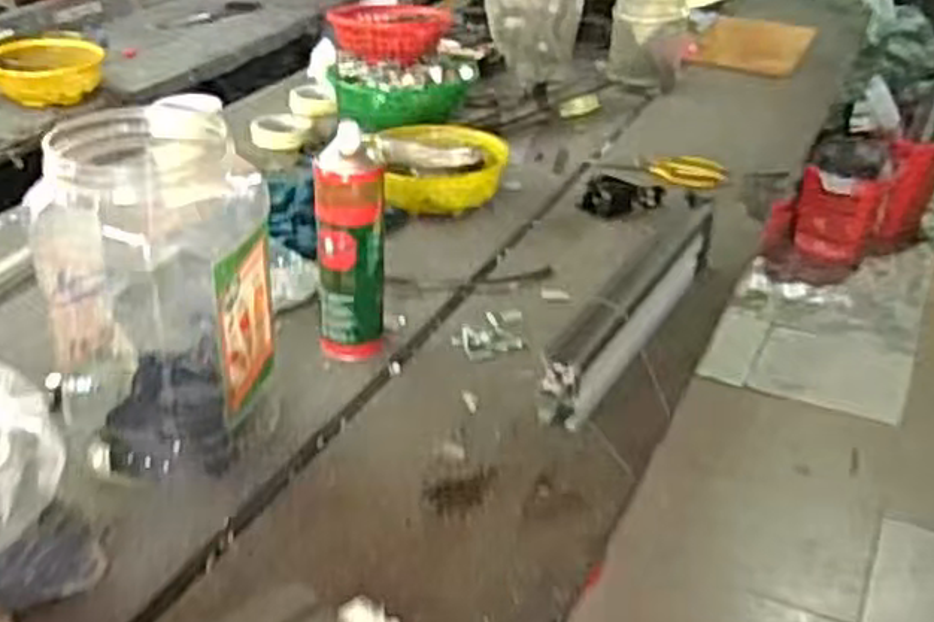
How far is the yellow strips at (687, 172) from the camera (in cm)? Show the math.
Endpoints: (650, 174), (727, 174)
Physical size: about 11.2 cm
Size in pixels = 727 - 650 = 77 px
Focal length: about 990 px
Distance from the camera = focal length * physical size / size in pixels = 990 * 11.2 / 77 = 144.0 cm
